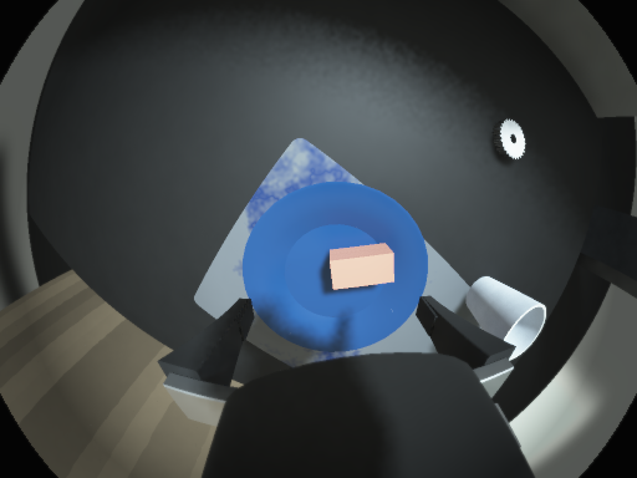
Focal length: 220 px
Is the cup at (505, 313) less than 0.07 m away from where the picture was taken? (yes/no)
no
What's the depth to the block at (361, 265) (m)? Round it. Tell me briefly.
About 0.17 m.
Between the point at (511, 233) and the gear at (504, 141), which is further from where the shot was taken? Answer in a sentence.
The point at (511, 233), it's more distant.
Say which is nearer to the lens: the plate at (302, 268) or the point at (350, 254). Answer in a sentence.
It looks like the point at (350, 254) is nearer.
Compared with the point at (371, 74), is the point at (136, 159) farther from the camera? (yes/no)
yes
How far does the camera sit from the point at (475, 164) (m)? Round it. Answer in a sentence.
I'd estimate 0.18 m.
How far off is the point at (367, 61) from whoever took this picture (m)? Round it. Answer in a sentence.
The point at (367, 61) sits about 0.16 m away.
